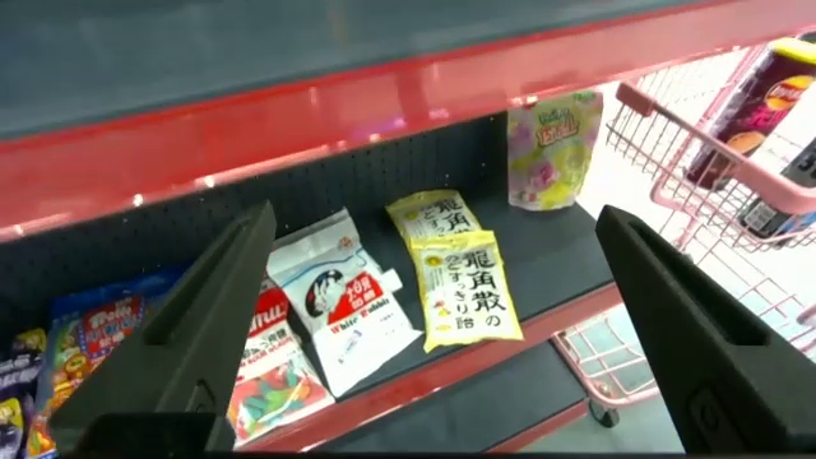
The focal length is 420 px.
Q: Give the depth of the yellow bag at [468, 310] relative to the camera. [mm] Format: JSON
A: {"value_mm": 575}
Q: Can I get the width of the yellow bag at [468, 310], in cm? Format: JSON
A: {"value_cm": 12.4}
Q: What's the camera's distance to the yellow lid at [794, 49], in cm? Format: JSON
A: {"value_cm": 51.7}
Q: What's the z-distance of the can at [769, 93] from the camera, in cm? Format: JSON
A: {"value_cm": 54.4}
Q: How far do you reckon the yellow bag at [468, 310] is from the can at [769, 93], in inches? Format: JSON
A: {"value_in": 19.2}
